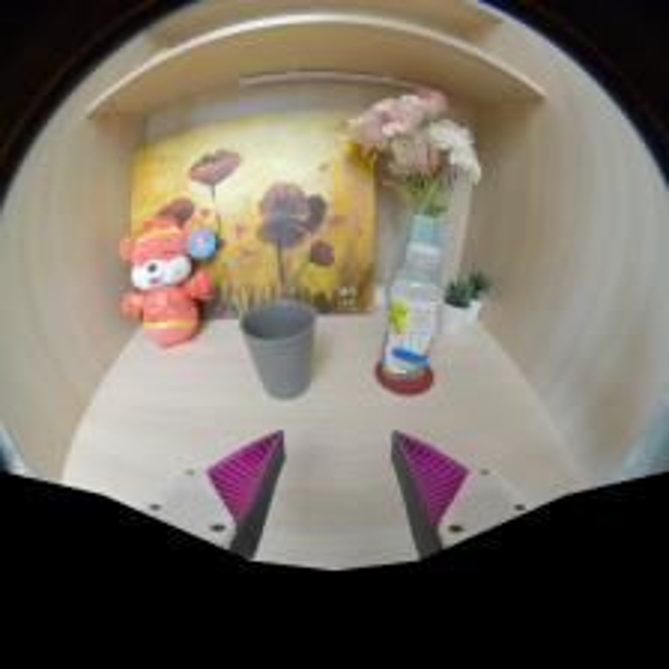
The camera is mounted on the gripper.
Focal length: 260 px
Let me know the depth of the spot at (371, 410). 31.9 centimeters.
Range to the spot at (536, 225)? 30.0 centimeters.
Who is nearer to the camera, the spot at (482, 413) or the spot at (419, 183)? The spot at (482, 413).
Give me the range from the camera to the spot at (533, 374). 33.8 centimeters.
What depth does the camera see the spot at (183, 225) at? 36.3 centimeters.
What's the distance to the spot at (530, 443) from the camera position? 25.2 centimeters.
